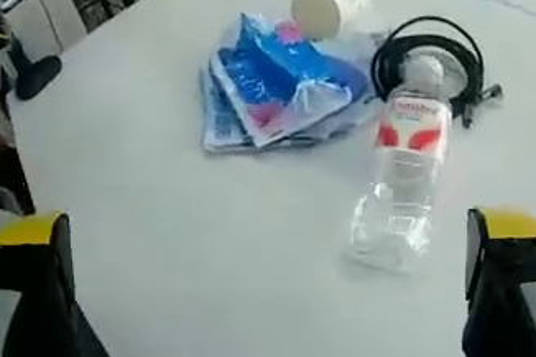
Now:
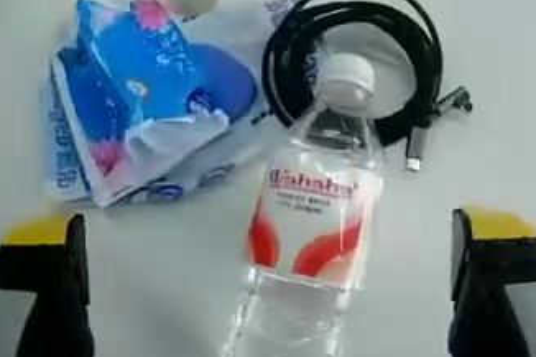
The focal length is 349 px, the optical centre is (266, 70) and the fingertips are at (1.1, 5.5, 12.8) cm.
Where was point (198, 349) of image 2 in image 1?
[325, 241]
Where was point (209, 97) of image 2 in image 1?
[339, 82]
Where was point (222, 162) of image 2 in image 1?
[345, 123]
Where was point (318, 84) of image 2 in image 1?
[407, 74]
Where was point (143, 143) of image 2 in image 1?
[302, 100]
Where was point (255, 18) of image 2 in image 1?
[363, 44]
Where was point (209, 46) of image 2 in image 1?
[333, 57]
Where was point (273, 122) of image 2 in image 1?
[378, 102]
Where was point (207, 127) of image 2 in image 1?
[340, 97]
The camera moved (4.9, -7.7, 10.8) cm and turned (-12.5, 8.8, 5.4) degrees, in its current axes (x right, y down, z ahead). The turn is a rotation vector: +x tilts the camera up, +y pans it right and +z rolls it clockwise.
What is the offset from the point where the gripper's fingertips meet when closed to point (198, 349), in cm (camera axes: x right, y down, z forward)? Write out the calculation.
Match in image 1: (325, 241)
Lens distortion: too large to triangulate
Estimated depth: about 13.5 cm
Right of the camera: about -3.6 cm
Down from the camera: about 14.5 cm
Offset = (right, down, depth) - fingertips = (-3.6, 14.5, 13.5) - (1.1, 5.5, 12.8) = (-4.7, 9.0, 0.7) cm
Would the fingertips close on that exact spot? no
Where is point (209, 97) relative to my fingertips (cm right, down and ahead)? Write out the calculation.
Match in image 1: (339, 82)
Lens distortion: small
Corrected for the turn = (339, 82) rotated by (12.5, -8.8, -5.4) degrees = (282, 1)
Parallax in y = 1 - 97 = -96 px
Pixels from centre = 1 - 70 = -69 px
Depth = (focal length * move down - pixels from centre * move ahead) / parallax = (349 * (-7.7) - (-69) * 10.8) / (-96) = (-2687.3 - (-745.2)) / (-96) = -1942.1 / (-96) = 20.2 cm
Right of the camera = (x - centre x) * depth / focal length = (209 - 266) * 20.2 / 349 = -3.3 cm
Down from the camera = (y - centre y) * depth / focal length = (97 - 70) * 20.2 / 349 = 1.6 cm
Offset = (right, down, depth) - fingertips = (-3.3, 1.6, 20.2) - (1.1, 5.5, 12.8) = (-4.4, -3.9, 7.4) cm
Would the fingertips close on that exact spot? no
